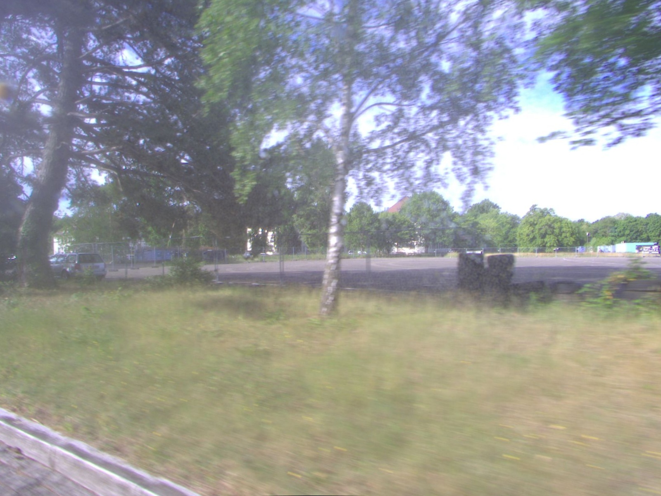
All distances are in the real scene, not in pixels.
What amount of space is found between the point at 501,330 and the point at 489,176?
2740mm

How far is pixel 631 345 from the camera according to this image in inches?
206

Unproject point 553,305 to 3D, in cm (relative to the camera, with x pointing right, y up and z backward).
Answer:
(428, -106, -800)

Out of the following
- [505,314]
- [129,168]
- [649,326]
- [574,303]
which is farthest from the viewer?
[129,168]

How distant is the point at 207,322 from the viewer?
7222mm

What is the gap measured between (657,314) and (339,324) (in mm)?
5169

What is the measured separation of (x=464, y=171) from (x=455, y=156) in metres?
0.74

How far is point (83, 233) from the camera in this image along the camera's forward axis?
4787 centimetres

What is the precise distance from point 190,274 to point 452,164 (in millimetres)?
10339

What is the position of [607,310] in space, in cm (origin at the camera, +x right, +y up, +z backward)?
(495, -107, -749)

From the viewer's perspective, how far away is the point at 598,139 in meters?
5.27

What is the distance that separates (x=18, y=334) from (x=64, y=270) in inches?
625

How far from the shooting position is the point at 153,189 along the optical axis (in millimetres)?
18250

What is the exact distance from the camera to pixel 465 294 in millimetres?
8396

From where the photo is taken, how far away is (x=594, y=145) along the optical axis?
5.42 m

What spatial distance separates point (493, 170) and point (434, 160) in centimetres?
169

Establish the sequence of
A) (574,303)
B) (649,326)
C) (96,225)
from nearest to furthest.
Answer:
(649,326), (574,303), (96,225)

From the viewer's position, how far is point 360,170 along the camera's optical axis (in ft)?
26.7

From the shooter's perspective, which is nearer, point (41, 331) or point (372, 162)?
point (41, 331)

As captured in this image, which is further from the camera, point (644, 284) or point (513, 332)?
point (644, 284)

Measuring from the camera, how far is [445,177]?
8187 millimetres

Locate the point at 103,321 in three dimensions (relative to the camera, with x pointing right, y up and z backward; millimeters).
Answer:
(-3427, -1071, -5947)

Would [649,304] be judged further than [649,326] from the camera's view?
Yes
